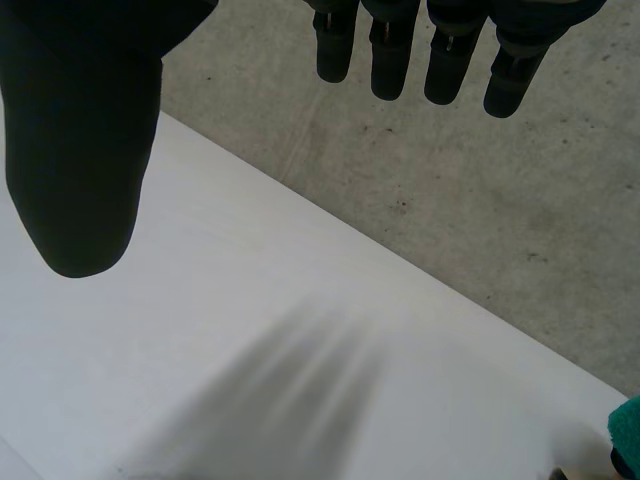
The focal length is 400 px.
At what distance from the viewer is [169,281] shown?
0.320 m

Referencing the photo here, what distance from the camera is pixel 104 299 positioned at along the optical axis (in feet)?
0.895

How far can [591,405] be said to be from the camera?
0.476 meters

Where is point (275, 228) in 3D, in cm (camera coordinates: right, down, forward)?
(-5.3, -1.1, 51.3)

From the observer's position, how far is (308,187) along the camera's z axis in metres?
0.689

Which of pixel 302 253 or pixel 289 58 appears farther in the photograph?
pixel 289 58

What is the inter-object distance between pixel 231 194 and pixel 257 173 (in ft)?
0.516

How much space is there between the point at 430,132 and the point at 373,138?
8.8 cm

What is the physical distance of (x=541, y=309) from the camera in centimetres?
58.4

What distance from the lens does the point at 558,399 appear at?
0.447m

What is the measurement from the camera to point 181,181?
0.509 m

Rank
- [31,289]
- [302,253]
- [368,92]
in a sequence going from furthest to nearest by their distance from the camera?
[368,92] > [302,253] > [31,289]

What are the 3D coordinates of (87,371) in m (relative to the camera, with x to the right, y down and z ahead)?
(-0.130, 0.076, 0.221)

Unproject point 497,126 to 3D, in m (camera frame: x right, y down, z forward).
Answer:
(0.257, -0.157, 0.557)

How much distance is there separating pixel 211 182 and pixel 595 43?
0.532 m

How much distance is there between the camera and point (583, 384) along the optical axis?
1.720 ft

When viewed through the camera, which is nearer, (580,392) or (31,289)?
(31,289)

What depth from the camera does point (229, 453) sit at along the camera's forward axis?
0.215 m

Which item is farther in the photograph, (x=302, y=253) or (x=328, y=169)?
(x=328, y=169)

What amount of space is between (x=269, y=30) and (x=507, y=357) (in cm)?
61.2

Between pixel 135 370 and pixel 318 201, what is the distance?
19.18 inches

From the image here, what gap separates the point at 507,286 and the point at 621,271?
0.475 ft

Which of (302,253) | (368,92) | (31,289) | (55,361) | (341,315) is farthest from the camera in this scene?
(368,92)
